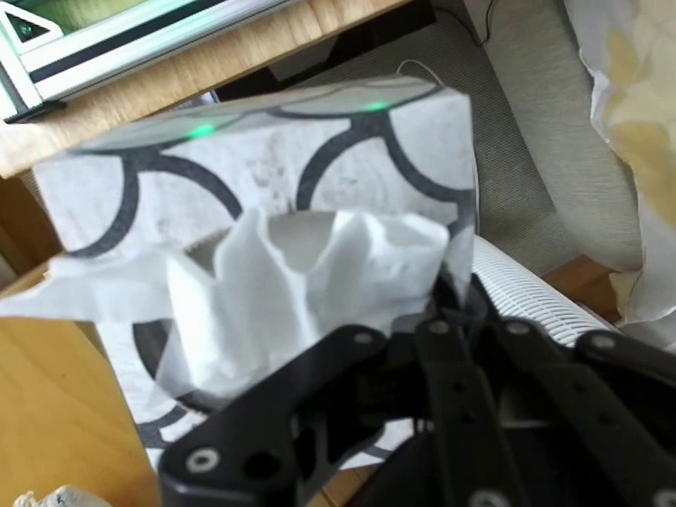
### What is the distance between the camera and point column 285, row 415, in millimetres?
Roughly 96 millimetres from the viewpoint.

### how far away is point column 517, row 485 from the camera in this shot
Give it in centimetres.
Depth: 7.1 centimetres.

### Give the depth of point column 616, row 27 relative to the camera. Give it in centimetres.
I'd say 69.2 centimetres.

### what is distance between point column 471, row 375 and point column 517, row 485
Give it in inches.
1.2 inches or so.

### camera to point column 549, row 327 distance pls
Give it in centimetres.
Looks like 53.5 centimetres.

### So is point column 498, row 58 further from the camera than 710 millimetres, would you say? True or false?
True

